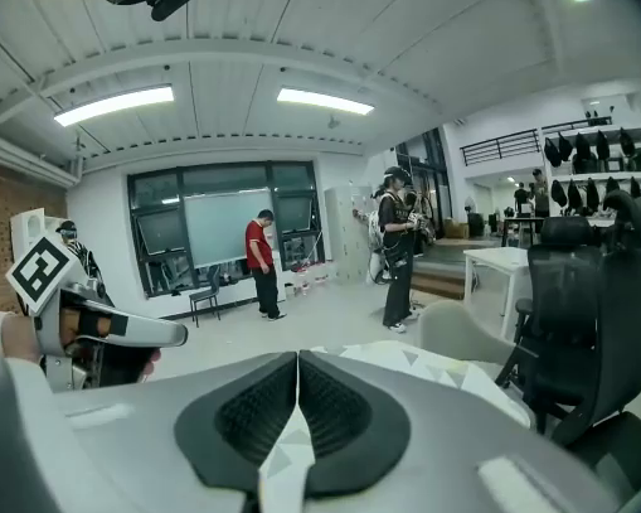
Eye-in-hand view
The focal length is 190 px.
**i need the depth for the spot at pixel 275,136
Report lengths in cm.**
299.8 centimetres

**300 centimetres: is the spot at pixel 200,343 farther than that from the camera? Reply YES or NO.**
NO

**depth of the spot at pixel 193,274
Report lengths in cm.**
284.0 centimetres

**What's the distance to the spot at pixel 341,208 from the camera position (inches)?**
131.4 inches

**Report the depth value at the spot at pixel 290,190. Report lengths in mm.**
3588 millimetres

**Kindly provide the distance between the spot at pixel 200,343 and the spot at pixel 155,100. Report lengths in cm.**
260.6 centimetres

